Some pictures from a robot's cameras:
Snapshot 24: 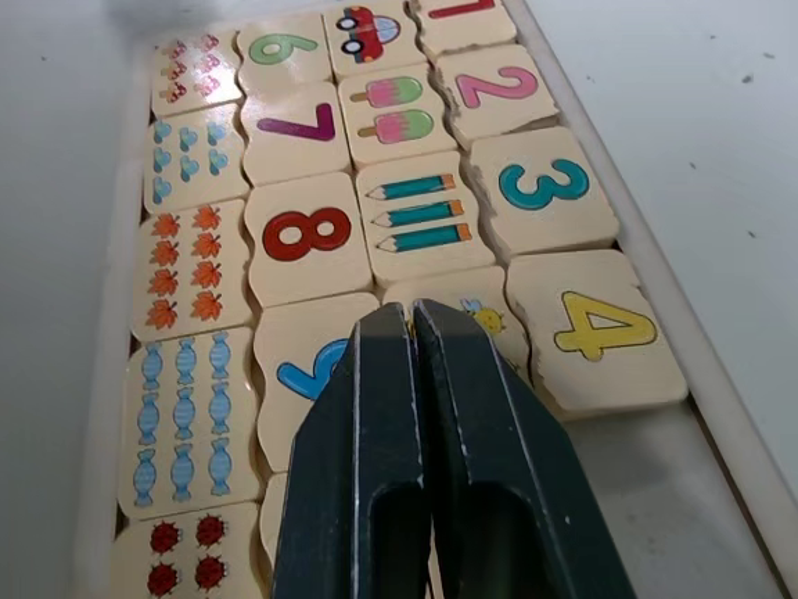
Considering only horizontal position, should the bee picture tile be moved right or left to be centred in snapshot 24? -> right
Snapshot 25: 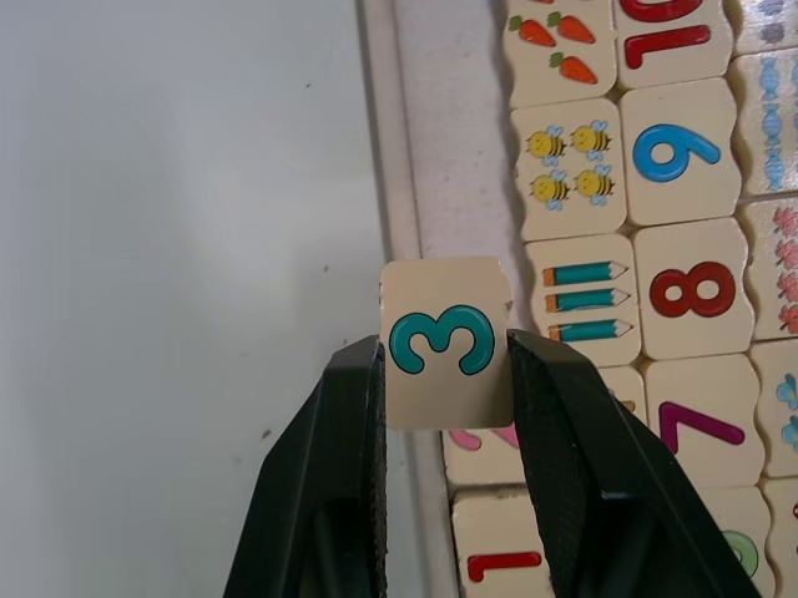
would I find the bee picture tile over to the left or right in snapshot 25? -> right
